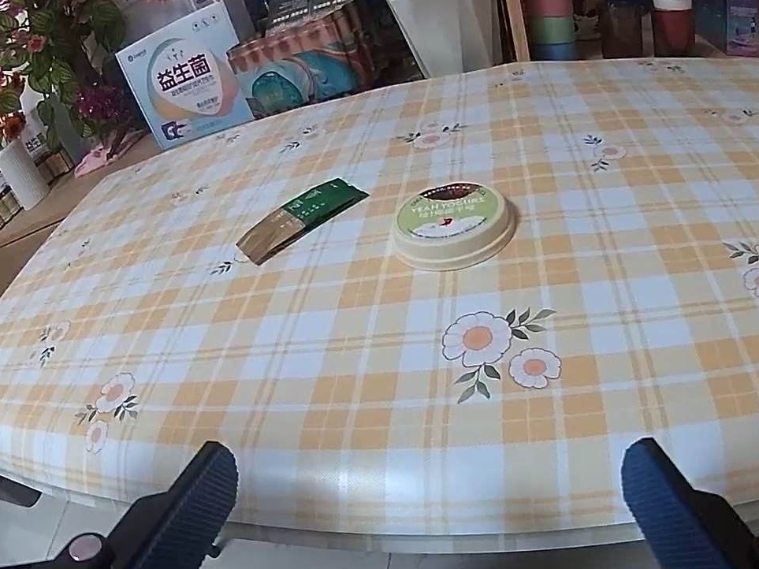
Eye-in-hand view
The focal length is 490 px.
The estimated depth of the round cream lid from the camera is 31.6 cm.
Side to side, the width of the round cream lid is about 8.5 cm.
